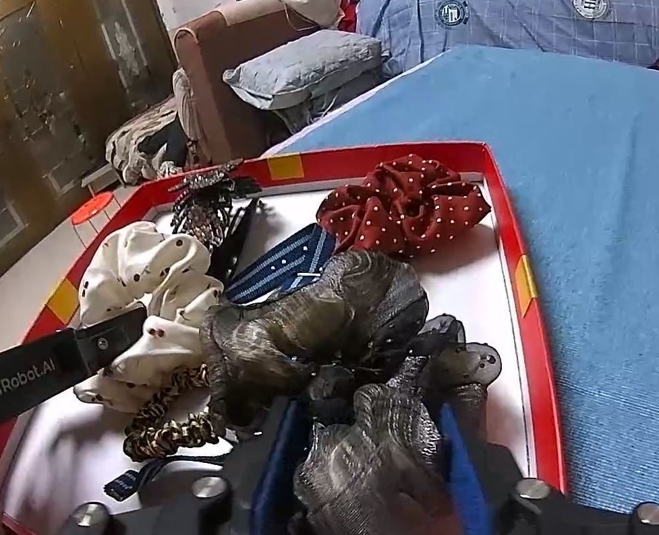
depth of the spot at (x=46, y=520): 0.14 meters
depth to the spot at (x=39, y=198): 2.69 meters
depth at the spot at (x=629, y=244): 0.18 meters
